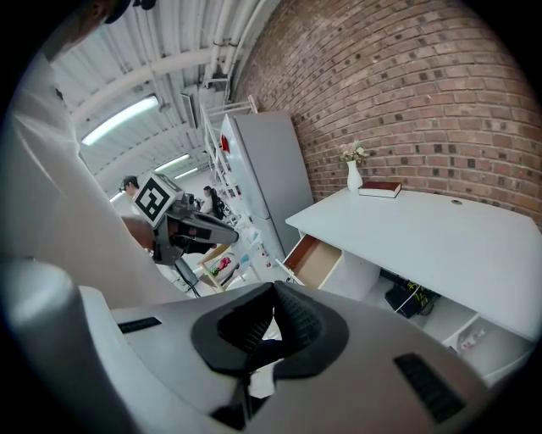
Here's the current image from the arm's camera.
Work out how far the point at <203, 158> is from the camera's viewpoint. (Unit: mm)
Around 5345 mm.
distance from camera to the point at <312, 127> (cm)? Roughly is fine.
Around 97 cm.
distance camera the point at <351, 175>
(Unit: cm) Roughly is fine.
Around 78 cm.
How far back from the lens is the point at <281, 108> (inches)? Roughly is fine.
Around 45 in.
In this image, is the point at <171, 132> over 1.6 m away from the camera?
Yes.
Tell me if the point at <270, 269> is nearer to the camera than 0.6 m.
No.
